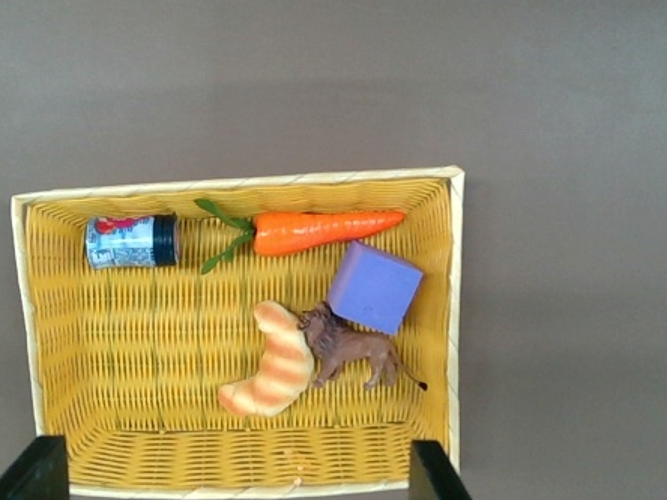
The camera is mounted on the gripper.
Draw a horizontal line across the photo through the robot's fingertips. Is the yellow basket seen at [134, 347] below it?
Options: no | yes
no
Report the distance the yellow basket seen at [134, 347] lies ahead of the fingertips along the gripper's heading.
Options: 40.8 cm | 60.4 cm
40.8 cm
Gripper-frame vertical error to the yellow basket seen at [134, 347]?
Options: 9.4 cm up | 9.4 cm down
9.4 cm down
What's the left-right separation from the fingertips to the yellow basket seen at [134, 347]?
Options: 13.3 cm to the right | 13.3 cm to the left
13.3 cm to the left
